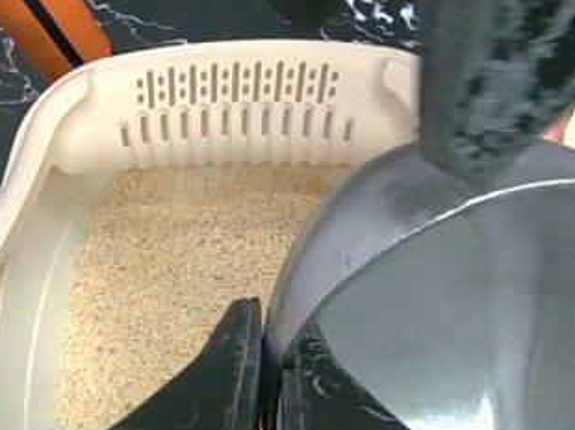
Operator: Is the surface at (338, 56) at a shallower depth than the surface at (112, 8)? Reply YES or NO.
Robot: YES
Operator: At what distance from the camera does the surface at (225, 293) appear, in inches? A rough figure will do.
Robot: 18
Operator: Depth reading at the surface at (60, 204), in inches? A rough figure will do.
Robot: 18
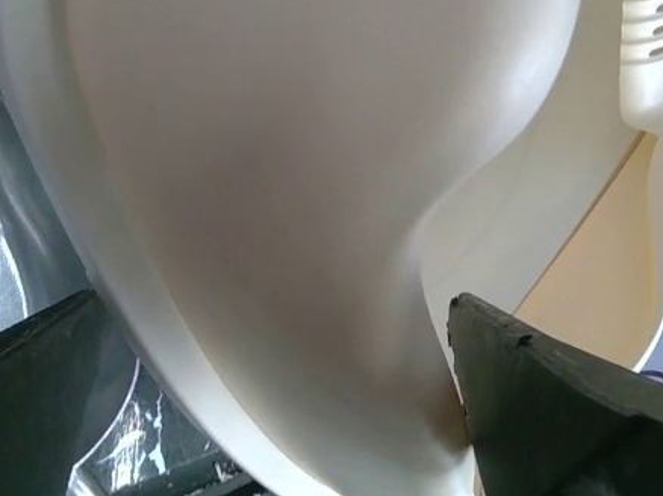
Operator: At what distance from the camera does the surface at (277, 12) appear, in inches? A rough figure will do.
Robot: 5
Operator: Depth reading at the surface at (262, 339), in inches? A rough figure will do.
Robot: 5
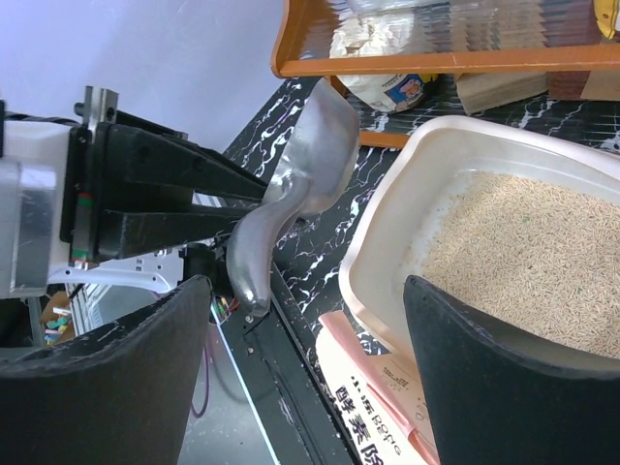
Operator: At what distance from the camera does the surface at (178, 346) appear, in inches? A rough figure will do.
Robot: 4
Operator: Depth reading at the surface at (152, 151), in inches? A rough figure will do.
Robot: 7
